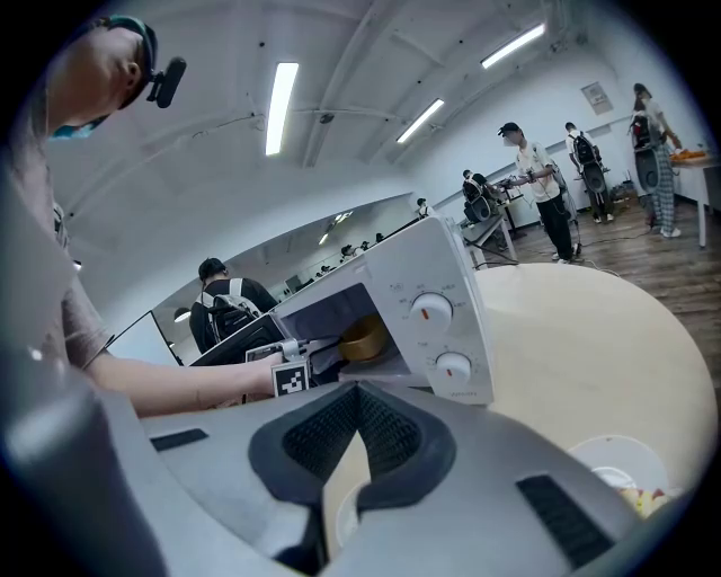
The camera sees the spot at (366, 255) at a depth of 0.17m.
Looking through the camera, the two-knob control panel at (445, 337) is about 0.16m away.
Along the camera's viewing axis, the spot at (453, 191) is 3.56m out.
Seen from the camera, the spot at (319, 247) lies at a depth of 4.40m.
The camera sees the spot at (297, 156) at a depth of 2.67m.
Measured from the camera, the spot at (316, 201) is 3.04m away.
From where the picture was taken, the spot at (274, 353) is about 0.27m away.
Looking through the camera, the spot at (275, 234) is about 2.69m away.
